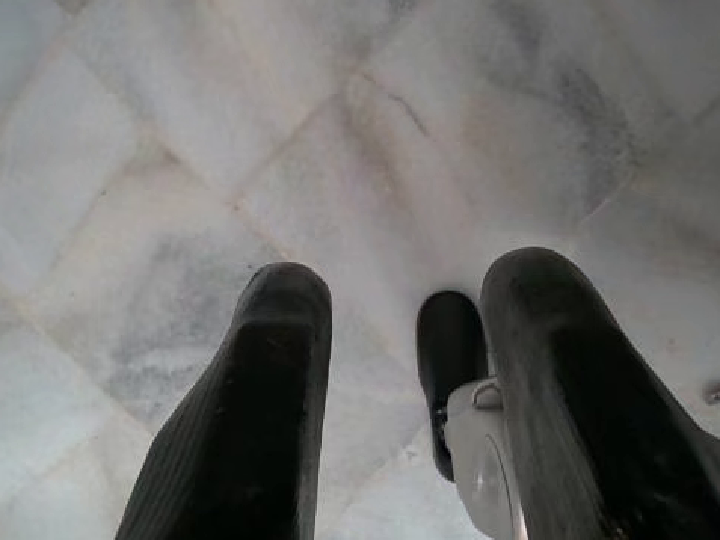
The range from the camera to point 230,68 is 67.3 cm.
The range from the camera to point 332,85 is 66.3 cm.
Taking depth into account, point 332,85 and point 615,65 are 29.6 cm apart.
The distance between the lens and point 302,539 is 6.7 cm.
From the look of it, point 702,412 is 63.3 cm from the camera.
The camera's distance to point 43,242 comes out to 70.2 cm.
Point 46,237 is at a depth of 70.2 cm.
